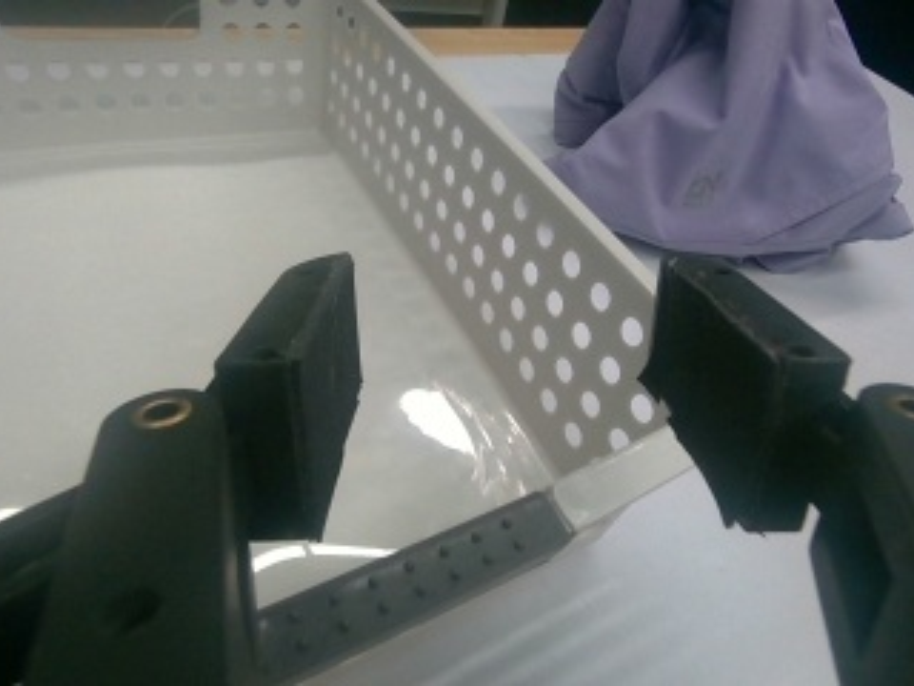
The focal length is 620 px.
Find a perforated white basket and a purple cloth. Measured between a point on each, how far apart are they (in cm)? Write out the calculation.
Perforated white basket: at (109, 178), depth ≈ 28.3 cm
Purple cloth: at (721, 107), depth ≈ 29.0 cm
Offset across the image ≈ 28.6 cm
Depth offset = 29.0 - 28.3 = 0.7 cm
Total distance = sqrt(offset across the image^2 + depth offset^2) = sqrt(28.6^2 + 0.7^2) = 28.6 cm
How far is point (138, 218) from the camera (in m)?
0.270
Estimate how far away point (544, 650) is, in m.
0.180
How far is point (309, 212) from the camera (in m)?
0.296
